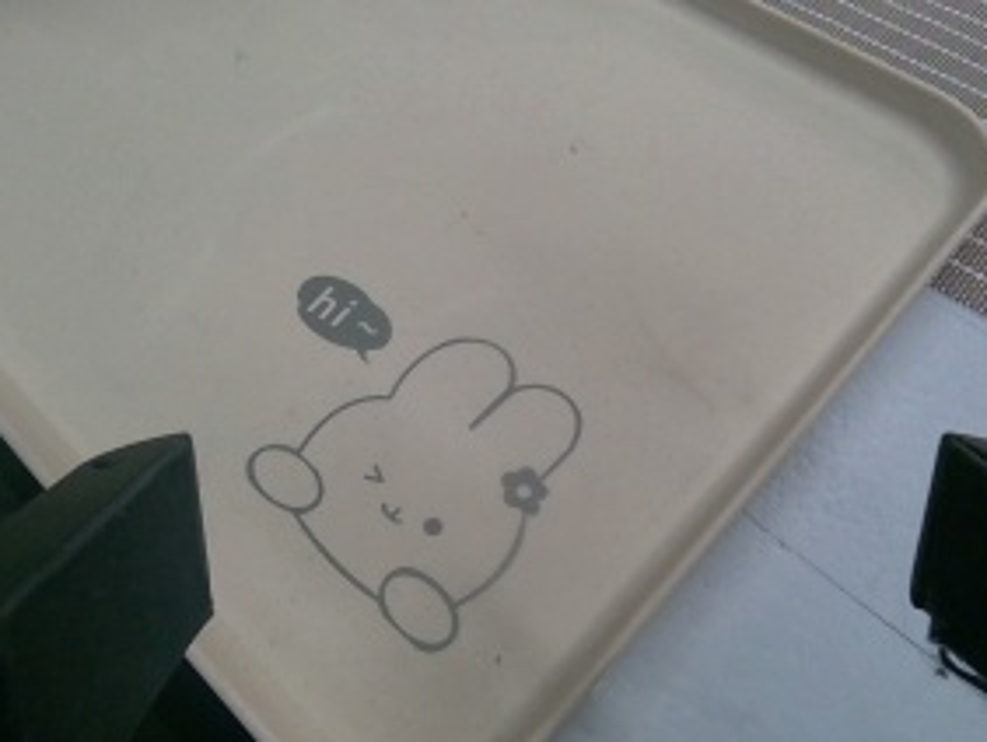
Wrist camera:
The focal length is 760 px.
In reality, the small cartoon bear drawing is 6.6 cm wide.
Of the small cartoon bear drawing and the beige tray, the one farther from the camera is the beige tray.
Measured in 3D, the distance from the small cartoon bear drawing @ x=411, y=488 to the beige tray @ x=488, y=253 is 7.7 cm.
